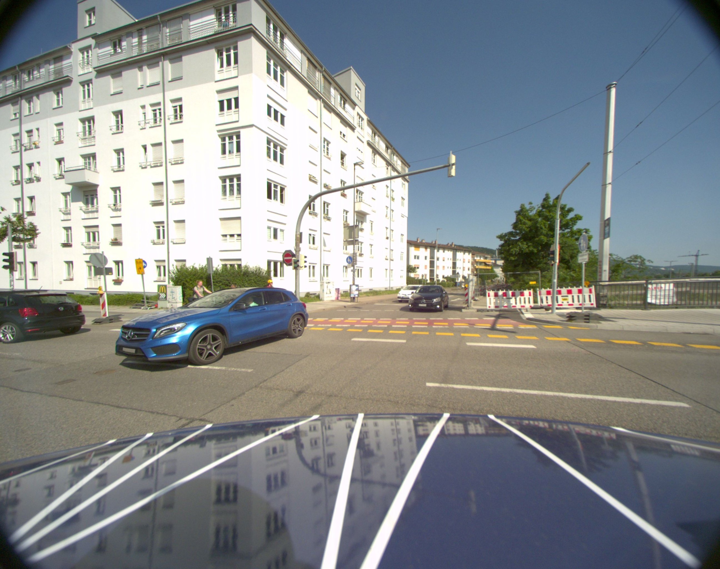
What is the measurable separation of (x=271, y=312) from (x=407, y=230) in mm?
37167

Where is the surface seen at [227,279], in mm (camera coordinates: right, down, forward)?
(-8127, -443, 15299)

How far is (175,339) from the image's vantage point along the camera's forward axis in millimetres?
4466

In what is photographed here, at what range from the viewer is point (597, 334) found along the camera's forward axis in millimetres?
7828

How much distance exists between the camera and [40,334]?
7309 mm

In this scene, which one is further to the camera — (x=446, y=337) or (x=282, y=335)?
(x=446, y=337)

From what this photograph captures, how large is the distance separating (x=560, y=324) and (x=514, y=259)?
19.9 metres

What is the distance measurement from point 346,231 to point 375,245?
12.3 m

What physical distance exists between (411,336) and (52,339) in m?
11.8

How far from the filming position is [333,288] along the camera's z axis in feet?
65.9

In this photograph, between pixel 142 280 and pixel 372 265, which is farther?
pixel 372 265

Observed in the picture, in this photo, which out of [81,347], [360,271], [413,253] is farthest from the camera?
[413,253]

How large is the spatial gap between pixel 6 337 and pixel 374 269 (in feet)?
88.4

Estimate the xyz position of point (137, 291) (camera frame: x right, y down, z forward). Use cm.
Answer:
(-1699, 30, 1922)

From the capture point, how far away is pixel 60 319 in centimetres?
780

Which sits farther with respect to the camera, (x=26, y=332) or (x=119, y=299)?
(x=119, y=299)

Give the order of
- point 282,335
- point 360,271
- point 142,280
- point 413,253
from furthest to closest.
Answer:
point 413,253, point 360,271, point 142,280, point 282,335

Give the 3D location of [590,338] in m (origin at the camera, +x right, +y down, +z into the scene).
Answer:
(6.69, 1.49, 7.39)

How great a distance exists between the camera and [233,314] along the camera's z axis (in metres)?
5.45

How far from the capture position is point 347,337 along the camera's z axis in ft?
25.7

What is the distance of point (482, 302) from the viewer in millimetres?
22202

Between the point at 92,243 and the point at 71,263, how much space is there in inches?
129

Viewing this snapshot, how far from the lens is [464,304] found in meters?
19.5
